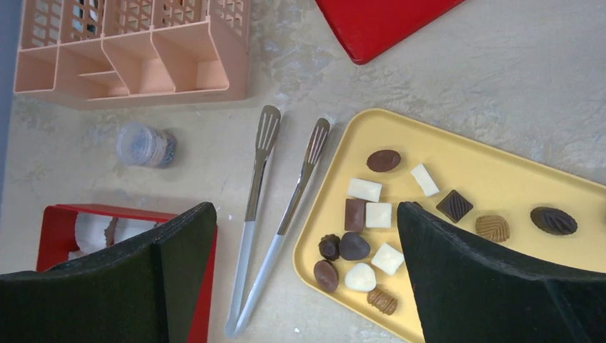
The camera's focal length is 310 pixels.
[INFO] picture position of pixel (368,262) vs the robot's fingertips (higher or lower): Lower
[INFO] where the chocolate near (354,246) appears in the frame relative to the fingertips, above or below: Below
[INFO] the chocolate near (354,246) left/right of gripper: Right
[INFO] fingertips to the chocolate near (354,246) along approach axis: 7.0 cm
